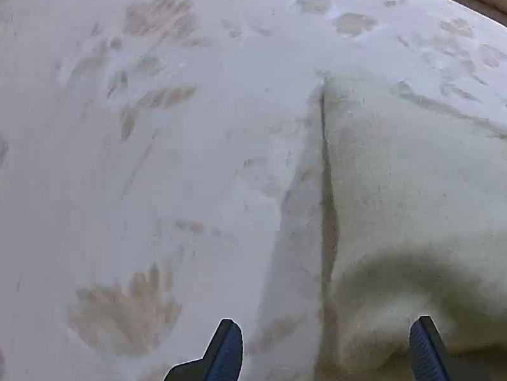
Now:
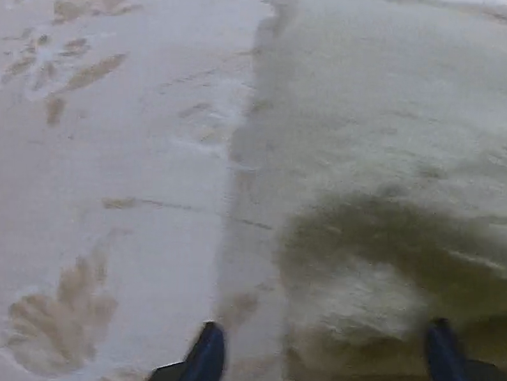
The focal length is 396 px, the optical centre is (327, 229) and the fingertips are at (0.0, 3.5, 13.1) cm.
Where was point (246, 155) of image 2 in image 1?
[296, 210]
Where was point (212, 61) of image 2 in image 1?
[271, 118]
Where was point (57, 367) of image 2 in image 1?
[121, 348]
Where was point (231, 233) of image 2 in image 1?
[280, 271]
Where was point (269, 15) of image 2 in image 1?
[318, 84]
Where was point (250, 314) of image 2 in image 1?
[287, 335]
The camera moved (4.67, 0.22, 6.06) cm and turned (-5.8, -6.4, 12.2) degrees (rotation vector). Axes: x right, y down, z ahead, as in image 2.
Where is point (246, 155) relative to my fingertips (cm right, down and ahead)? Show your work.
Match in image 1: (296, 210)
Lens distortion: small
Corrected for the turn = (296, 210) rotated by (5.8, 6.4, -12.2) degrees = (332, 172)
Shift in x = 332 − 246 = 86 px
Pixels from centre = 332 − 327 = 5 px
Depth = (focal length × move right − pixels from centre × move ahead) ÷ shift = (396 × 4.67 − 5 × 6.06) ÷ 86 = (1849.32 − 30.3) ÷ 86 = 1819.02 ÷ 86 = 21.2 cm
Right of the camera ≈ -4.4 cm
Down from the camera ≈ -4.1 cm
Offset = (right, down, depth) − fingertips = (-4.4, -4.1, 21.2) − (0.0, 3.5, 13.1) = (-4.4, -7.6, 8.1) cm
Would the fingertips close on that exact spot? no
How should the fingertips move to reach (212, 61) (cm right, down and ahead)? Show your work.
Match in image 1: (271, 118)
Lens distortion: too large to triangulate
Estimated depth ≈ 24.6 cm
Right of the camera ≈ -7.8 cm
Down from the camera ≈ -11.5 cm
Offset = (right, down, depth) − fingertips = (-7.8, -11.5, 24.6) − (0.0, 3.5, 13.1) = (-7.8, -15.0, 11.5) cm
Would the fingertips close on that exact spot? no
